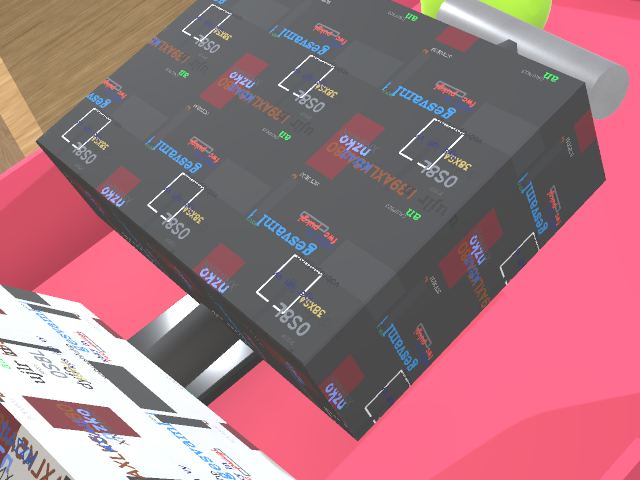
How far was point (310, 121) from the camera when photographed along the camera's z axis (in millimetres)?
436

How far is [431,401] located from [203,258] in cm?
12.3

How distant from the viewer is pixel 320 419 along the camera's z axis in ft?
1.513

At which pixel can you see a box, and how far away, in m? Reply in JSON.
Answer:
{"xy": [333, 180], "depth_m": 0.410}

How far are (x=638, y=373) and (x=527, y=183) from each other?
0.099 metres

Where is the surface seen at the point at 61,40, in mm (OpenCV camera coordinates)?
(-870, -672, 3399)

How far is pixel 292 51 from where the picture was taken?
469 mm

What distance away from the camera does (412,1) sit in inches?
29.17

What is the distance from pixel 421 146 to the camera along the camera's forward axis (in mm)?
404

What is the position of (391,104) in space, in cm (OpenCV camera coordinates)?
(3.0, -5.7, 42.4)

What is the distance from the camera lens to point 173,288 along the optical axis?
0.569m

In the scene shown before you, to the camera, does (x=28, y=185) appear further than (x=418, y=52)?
Yes

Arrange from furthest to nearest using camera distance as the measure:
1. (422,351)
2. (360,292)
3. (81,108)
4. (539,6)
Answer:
(539,6) → (81,108) → (422,351) → (360,292)

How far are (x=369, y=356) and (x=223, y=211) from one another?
9.0 cm

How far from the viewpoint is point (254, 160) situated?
0.433 meters

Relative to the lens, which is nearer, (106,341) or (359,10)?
(106,341)

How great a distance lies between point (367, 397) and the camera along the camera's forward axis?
1.298 ft

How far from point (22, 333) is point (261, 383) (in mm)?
171
